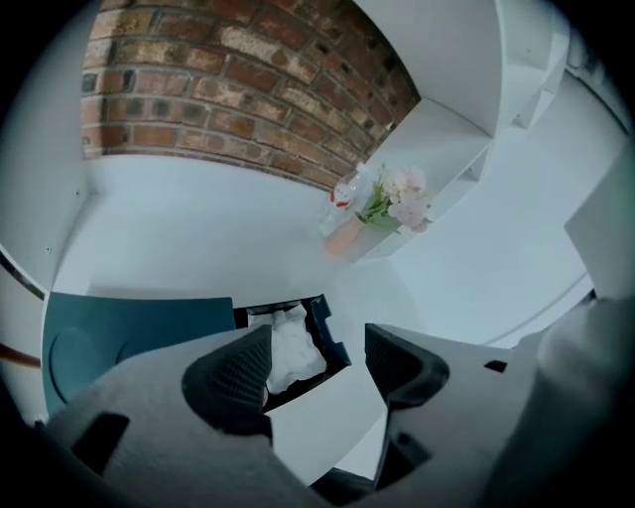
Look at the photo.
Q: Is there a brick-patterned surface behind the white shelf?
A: Yes, there is.
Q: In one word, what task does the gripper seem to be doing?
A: Tidying
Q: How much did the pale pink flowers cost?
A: The photo doesn't show what the flowers cost, so I can't tell.
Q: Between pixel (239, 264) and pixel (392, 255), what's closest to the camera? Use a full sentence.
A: Between pixel (239, 264) and pixel (392, 255), the one that comes first in depth is pixel (239, 264).
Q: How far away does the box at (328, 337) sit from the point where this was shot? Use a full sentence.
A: From the lens, the box at (328, 337) is about 23 cm away.
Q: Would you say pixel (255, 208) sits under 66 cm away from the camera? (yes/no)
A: Yes.
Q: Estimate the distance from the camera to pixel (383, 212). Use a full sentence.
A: The image puts pixel (383, 212) at a depth of 29 cm.
